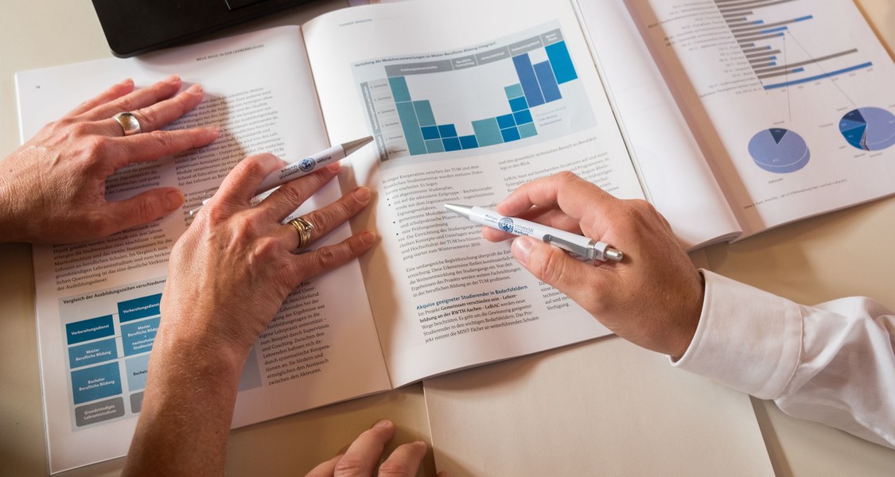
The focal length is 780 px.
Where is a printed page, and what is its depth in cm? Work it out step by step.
Position in the image: (135, 260)
Endpoints: (124, 453), (235, 37)
Size in the image = sqrt((235 - 124)**2 + (453 - 37)**2) = 431 px
Real size ~ 30.9 cm
Distance = focal length * real size / size in the image = 780 * 30.9 / 431 = 55.9 cm
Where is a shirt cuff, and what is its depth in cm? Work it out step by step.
Position in the image: (745, 339)
Endpoints: (700, 272), (788, 381)
Size in the image = sqrt((788 - 700)**2 + (381 - 272)**2) = 140 px
Real size ~ 9.1 cm
Distance = focal length * real size / size in the image = 780 * 9.1 / 140 = 50.7 cm
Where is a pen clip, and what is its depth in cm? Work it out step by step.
Position in the image: (572, 247)
Endpoints: (544, 236), (594, 256)
Size in the image = sqrt((594 - 544)**2 + (256 - 236)**2) = 54 px
Real size ~ 3.5 cm
Distance = focal length * real size / size in the image = 780 * 3.5 / 54 = 50.6 cm
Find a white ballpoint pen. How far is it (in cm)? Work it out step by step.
Position in the image: (305, 166)
Endpoints: (190, 215), (372, 137)
Size in the image = sqrt((372 - 190)**2 + (215 - 137)**2) = 198 px
Real size ~ 14.6 cm
Distance = focal length * real size / size in the image = 780 * 14.6 / 198 = 57.5 cm
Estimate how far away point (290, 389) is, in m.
0.539
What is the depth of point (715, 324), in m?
0.507
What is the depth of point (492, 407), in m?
0.536
